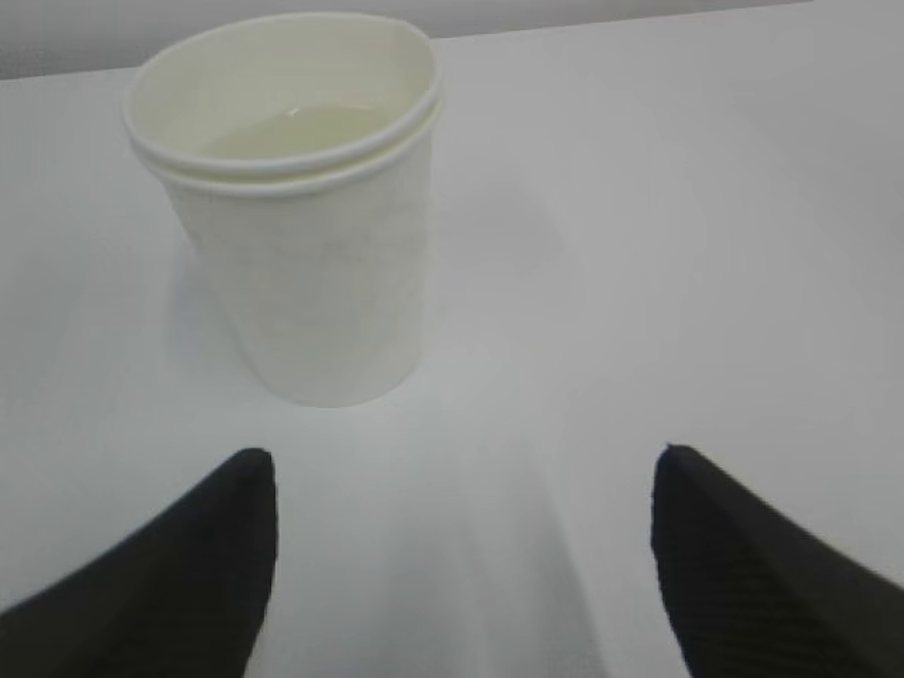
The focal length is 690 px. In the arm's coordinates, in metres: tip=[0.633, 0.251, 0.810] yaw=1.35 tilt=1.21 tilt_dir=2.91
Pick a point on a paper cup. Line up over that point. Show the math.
Paper cup: at (302, 218)
Spot straight below the gripper: (458, 628)
Gap right in the picture ≈ -0.034 m
Gap up in the picture ≈ 0.050 m
Picture right, in the arm's axes = (cos(yaw), sin(yaw)) = (cos(1.35), sin(1.35)) = (0.219, 0.976)
Picture up, in the arm's axes = (-sin(yaw), cos(yaw)) = (-0.976, 0.219)
Move = gap right × picture right + gap up × picture up = -0.034 × (0.219, 0.976) + 0.050 × (-0.976, 0.219) = (-0.056, -0.022) m
New position = tip + move = (0.633, 0.251) + (-0.056, -0.022) = (0.577, 0.229) m
Distance to move = √((-0.056)² + (-0.022)²) = 0.060 m
Lined up before the move (within 0.02 m)? 0.060 ≥ 0.02, so no
